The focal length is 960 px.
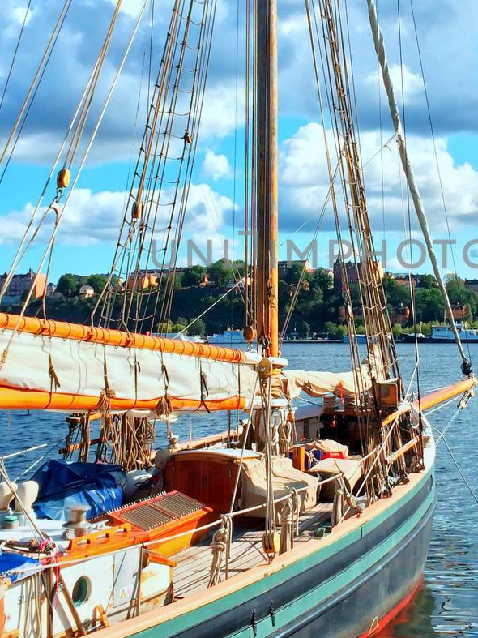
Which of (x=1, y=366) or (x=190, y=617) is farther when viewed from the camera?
(x=1, y=366)

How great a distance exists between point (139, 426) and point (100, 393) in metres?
3.94

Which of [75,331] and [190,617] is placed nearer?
[190,617]

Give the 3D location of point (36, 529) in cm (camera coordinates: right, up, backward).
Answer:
(-200, -209, -1010)

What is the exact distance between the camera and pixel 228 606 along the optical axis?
34.3 ft

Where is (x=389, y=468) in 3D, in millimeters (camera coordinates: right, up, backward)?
(2436, -2401, -15619)

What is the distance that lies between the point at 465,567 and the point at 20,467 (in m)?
17.9

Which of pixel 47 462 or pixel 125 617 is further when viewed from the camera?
pixel 47 462

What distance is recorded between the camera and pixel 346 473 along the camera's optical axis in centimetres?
1519

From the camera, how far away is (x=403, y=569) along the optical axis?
15.8m

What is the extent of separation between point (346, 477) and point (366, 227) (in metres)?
5.55

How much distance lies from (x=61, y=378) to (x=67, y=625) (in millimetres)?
4667

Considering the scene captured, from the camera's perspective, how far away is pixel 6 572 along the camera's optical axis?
9.46 meters

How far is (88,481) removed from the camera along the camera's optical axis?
48.3 feet

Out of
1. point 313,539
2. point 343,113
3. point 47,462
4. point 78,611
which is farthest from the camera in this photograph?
point 343,113

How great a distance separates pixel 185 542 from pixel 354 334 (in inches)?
243

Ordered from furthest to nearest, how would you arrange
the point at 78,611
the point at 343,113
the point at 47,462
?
1. the point at 343,113
2. the point at 47,462
3. the point at 78,611

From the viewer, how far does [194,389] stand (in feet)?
52.4

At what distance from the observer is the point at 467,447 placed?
3784cm

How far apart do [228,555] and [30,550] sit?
7.16 ft

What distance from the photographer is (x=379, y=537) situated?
46.1 ft

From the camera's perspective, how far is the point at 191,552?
41.0 ft

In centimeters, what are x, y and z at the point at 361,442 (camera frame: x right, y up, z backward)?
(234, -233, -1835)
